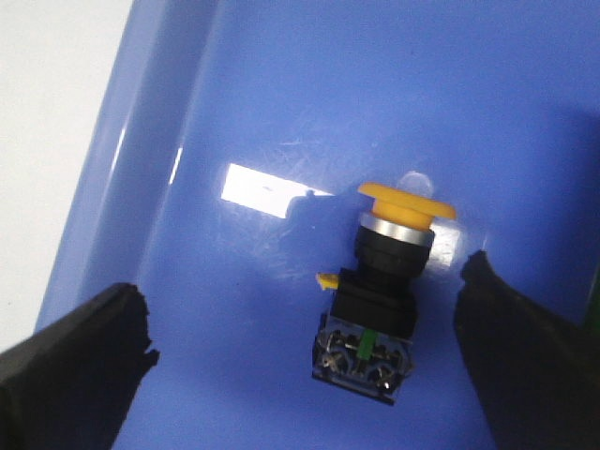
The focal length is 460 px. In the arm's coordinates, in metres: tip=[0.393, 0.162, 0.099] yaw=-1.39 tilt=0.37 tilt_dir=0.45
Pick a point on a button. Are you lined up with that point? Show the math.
Button: at (380, 281)
Spot straight below the gripper: (314, 283)
Gap right in the picture ≈ 0.025 m
Gap up in the picture ≈ 0.006 m
Picture right, in the arm's axes = (cos(yaw), sin(yaw)) = (cos(-1.39), sin(-1.39)) = (0.180, -0.984)
Picture up, in the arm's axes = (-sin(yaw), cos(yaw)) = (0.984, 0.180)
Move = gap right × picture right + gap up × picture up = 0.025 × (0.180, -0.984) + 0.006 × (0.984, 0.180) = (0.010, -0.024) m
Goal = tip + move = (0.393, 0.162) + (0.010, -0.024) = (0.403, 0.138) m
Length of the move = √(0.010² + (-0.024)²) = 0.026 m
Lined up (within 0.02 m)? 0.026 ≥ 0.02, so no
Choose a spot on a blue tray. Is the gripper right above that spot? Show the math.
Blue tray: at (282, 112)
Spot straight below the gripper: (314, 283)
Gap right in the picture ≈ -0.016 m
Gap up in the picture ≈ 0.073 m
Picture right, in the arm's axes = (cos(yaw), sin(yaw)) = (cos(-1.39), sin(-1.39)) = (0.180, -0.984)
Picture up, in the arm's axes = (-sin(yaw), cos(yaw)) = (0.984, 0.180)
Move = gap right × picture right + gap up × picture up = -0.016 × (0.180, -0.984) + 0.073 × (0.984, 0.180) = (0.069, 0.029) m
Goal = tip + move = (0.393, 0.162) + (0.069, 0.029) = (0.462, 0.191) m
Length of the move = √(0.069² + 0.029²) = 0.075 m
Lined up (within 0.02 m)? 0.075 ≥ 0.02, so no
